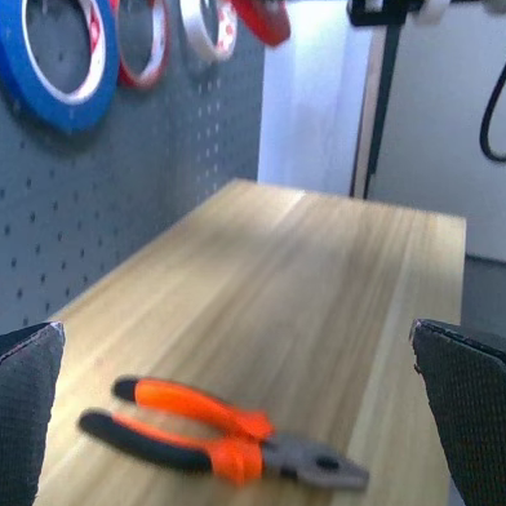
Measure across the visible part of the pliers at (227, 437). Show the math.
Physical size ≈ 4.0 cm
Opposite edges: (215, 474), (237, 408)
Size in pixels = √((237 - 215)² + (474 - 408)²) = 70 px
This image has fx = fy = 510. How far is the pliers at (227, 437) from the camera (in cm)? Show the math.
Depth = focal length · physical size / size in pixels = 510 · 4.0 / 70 = 29.1 cm
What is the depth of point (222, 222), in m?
0.566
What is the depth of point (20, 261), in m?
0.375
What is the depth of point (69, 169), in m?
0.395
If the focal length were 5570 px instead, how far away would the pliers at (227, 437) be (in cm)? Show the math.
Depth = focal length · physical size / size in pixels = 5570 · 4.0 / 70 = 318.3 cm
